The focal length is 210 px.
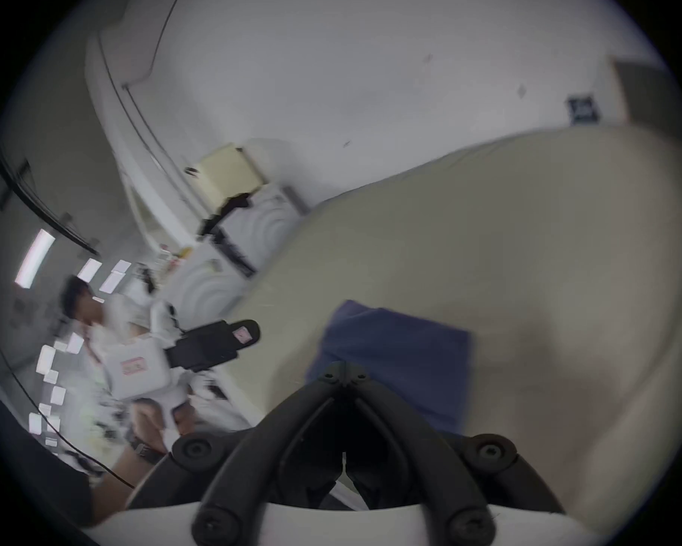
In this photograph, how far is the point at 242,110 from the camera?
46.41 inches

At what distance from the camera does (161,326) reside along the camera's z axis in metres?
0.199

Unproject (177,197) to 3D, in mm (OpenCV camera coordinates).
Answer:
(-1584, -714, 1579)

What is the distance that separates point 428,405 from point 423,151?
111.5 centimetres

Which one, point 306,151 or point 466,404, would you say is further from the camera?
point 306,151

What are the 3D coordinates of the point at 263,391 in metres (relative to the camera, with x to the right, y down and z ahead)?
(-0.161, 0.244, 0.379)

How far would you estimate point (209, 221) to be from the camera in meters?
1.303

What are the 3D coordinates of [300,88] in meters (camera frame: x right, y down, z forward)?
(-0.249, -1.078, 0.926)

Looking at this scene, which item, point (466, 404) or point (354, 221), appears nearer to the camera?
point (466, 404)

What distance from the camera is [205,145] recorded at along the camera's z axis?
5.296 ft

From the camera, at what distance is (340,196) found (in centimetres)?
132.2

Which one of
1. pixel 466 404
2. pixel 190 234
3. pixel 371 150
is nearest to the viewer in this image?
pixel 466 404

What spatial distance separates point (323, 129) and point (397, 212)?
2.802 ft

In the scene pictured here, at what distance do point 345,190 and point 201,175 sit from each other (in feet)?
3.586

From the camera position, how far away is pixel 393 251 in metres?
0.483

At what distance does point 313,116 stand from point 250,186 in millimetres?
743

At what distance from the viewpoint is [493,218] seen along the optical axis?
1.167ft

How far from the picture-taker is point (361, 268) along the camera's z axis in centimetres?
51.2

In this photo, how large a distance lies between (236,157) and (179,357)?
1.697 m

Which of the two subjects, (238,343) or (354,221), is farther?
(354,221)

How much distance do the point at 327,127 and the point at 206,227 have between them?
104.7 cm

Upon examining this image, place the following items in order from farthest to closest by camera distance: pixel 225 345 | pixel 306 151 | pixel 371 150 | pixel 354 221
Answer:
pixel 306 151
pixel 371 150
pixel 354 221
pixel 225 345

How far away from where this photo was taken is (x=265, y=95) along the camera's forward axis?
3.383ft
